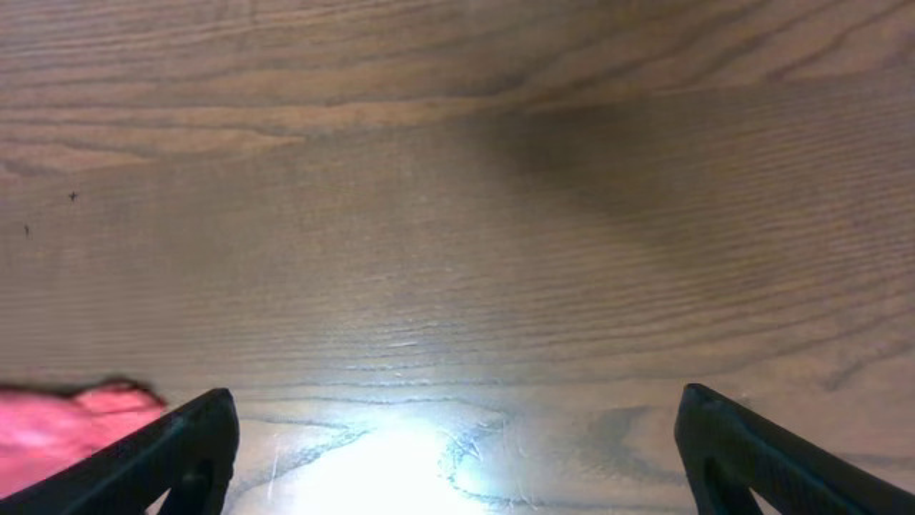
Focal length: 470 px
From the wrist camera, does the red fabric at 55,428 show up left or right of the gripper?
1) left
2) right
1) left
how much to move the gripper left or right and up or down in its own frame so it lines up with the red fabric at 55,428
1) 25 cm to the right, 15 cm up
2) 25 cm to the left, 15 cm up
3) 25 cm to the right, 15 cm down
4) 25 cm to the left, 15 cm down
4) 25 cm to the left, 15 cm down
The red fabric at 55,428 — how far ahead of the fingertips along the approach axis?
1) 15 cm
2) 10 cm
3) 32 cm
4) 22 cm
1) 15 cm
